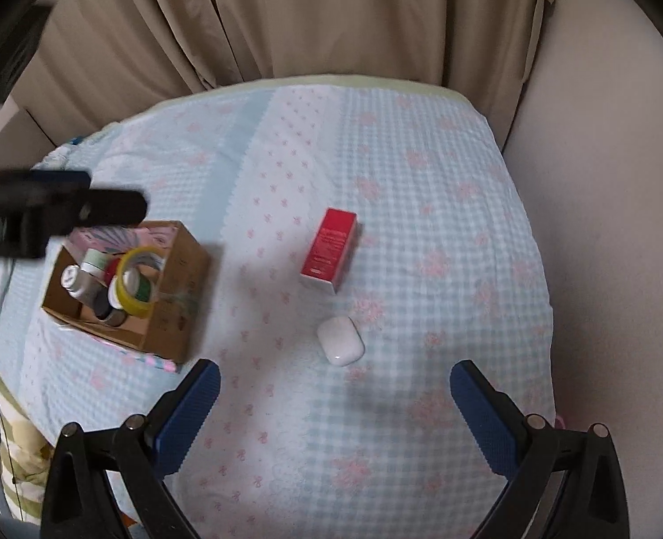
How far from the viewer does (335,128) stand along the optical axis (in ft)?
1.59

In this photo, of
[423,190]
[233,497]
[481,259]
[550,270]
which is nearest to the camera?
[233,497]

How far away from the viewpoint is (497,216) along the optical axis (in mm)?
376

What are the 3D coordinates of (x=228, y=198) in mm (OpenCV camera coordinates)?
(-173, -122, 429)

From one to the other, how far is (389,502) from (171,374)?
1.061 ft

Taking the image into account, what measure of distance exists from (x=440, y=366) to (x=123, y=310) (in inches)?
18.20

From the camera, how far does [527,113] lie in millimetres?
506

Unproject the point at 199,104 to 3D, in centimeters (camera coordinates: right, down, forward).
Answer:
(-37.2, -47.0, 60.3)

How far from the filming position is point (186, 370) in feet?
1.01

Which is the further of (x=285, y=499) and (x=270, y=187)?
(x=270, y=187)

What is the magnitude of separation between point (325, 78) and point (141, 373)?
2.484 ft

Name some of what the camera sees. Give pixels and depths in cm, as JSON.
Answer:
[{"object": "red cap", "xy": [111, 271], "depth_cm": 34.2}, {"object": "cardboard box", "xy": [178, 289], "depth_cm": 30.4}, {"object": "white case", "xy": [341, 340], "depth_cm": 30.9}, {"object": "bed", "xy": [422, 160], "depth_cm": 43.3}, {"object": "yellow tape roll", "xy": [133, 284], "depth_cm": 29.6}, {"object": "red carton", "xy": [331, 249], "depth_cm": 32.9}]

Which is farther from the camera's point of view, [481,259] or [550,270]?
[550,270]

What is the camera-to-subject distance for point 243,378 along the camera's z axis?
0.997 ft

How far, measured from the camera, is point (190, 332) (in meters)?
0.33

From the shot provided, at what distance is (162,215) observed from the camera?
43.2cm

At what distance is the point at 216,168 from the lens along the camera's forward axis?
0.47 metres

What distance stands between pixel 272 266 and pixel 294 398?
176 mm
